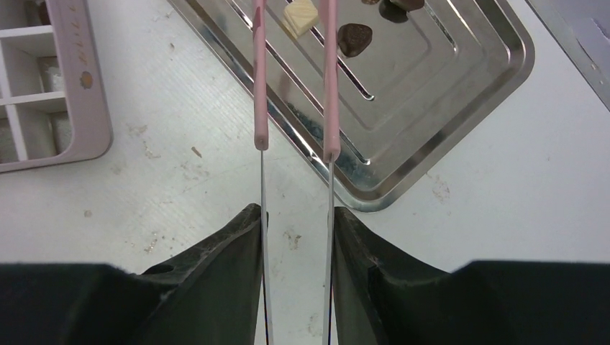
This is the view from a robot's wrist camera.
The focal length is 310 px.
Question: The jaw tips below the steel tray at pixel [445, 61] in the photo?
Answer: Yes.

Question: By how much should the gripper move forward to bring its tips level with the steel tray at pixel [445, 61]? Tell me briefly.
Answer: Estimated 209 mm.

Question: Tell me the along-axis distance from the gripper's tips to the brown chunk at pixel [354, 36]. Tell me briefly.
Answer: The brown chunk at pixel [354, 36]: 201 mm.

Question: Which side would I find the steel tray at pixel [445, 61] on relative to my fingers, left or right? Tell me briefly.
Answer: Right, that's it.

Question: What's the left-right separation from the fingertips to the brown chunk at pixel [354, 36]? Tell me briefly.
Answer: Should be 52 mm right.

